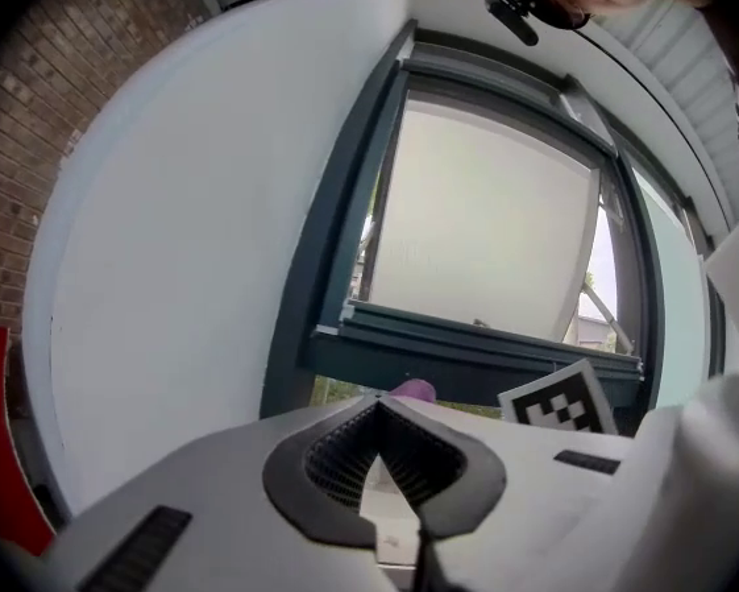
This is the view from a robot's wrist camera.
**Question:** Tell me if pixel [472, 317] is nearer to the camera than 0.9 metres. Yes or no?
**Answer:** yes

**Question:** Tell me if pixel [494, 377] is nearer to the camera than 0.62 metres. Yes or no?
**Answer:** yes

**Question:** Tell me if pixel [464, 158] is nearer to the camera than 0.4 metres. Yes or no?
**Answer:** no

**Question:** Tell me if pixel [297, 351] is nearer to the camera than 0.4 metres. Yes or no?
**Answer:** yes

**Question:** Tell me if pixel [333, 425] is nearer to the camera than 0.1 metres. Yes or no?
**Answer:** yes

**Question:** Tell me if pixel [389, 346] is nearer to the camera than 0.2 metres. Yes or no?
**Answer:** no

